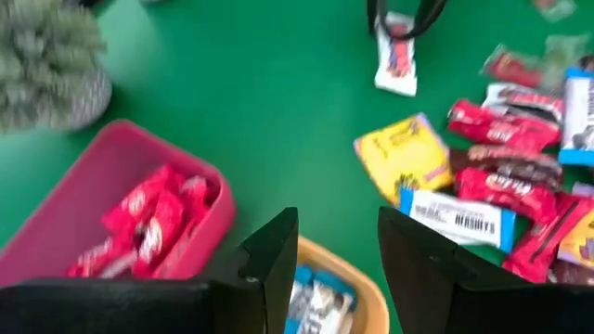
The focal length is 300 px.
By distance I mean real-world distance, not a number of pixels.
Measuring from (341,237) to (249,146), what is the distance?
13.0 cm

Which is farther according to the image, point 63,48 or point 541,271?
point 63,48

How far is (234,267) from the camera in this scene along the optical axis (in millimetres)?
64

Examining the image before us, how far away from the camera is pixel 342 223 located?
272mm

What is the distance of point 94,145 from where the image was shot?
24.7cm

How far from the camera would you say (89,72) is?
0.30 meters

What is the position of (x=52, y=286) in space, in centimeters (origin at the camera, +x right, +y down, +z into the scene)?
(-3.1, 1.4, 3.7)

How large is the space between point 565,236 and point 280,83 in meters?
0.29

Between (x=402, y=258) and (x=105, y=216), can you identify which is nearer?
(x=402, y=258)

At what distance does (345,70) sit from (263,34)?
113 mm

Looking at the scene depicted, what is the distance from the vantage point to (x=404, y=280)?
0.08m

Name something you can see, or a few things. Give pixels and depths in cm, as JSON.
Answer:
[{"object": "orange basket", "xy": [357, 288], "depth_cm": 21.9}]

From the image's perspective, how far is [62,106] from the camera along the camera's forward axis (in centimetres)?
27.3

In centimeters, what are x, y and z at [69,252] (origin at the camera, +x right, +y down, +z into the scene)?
(-20.5, 7.4, 26.5)

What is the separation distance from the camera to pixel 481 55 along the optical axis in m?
0.32

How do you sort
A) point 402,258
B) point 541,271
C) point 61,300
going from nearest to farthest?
point 61,300 < point 402,258 < point 541,271

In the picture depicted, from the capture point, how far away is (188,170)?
0.899ft

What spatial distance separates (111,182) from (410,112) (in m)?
0.30
